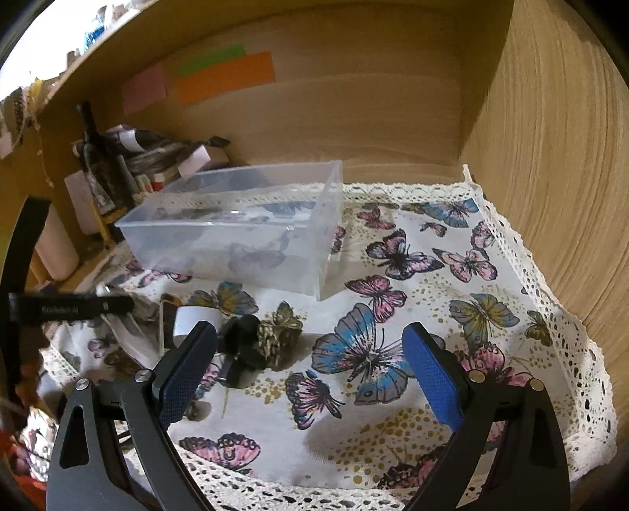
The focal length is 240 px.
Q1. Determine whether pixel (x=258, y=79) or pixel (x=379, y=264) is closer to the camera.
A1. Measured from the camera, the closer of pixel (x=258, y=79) and pixel (x=379, y=264) is pixel (x=379, y=264).

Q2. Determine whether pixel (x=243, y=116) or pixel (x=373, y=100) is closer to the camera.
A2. Measured from the camera, the closer of pixel (x=243, y=116) and pixel (x=373, y=100) is pixel (x=373, y=100).

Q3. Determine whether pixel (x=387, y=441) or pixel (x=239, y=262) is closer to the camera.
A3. Measured from the camera, the closer of pixel (x=387, y=441) and pixel (x=239, y=262) is pixel (x=387, y=441).

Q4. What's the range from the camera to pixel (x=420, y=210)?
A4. The estimated depth of pixel (x=420, y=210) from the camera is 12.4in.

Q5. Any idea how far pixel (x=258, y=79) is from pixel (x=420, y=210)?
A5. A string stretched from pixel (x=258, y=79) to pixel (x=420, y=210) would measure 13.6in.

